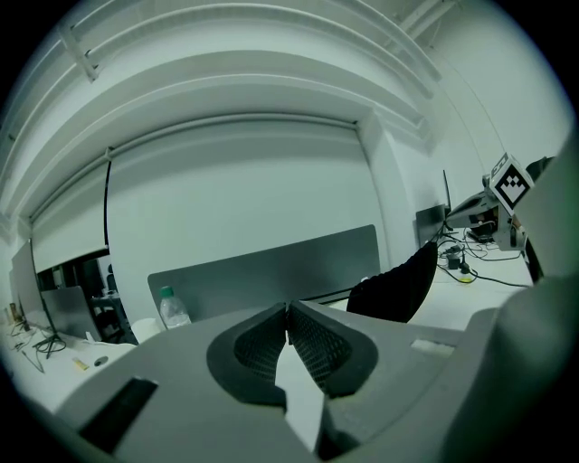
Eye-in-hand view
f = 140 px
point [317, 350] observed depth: 69 millimetres
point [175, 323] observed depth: 236 millimetres
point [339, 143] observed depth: 824 millimetres
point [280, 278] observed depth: 389 millimetres
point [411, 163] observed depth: 801 millimetres
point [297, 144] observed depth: 730 millimetres
